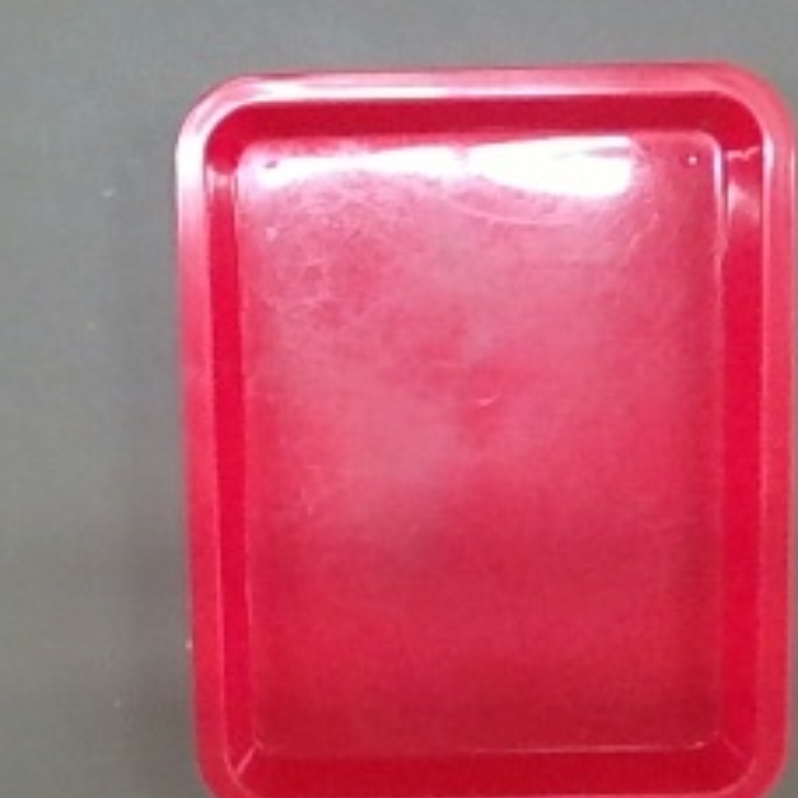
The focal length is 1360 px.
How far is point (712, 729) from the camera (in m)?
0.63
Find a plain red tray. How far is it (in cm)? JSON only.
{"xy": [488, 302], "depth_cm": 61.3}
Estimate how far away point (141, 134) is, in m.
0.61
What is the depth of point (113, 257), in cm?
61.5
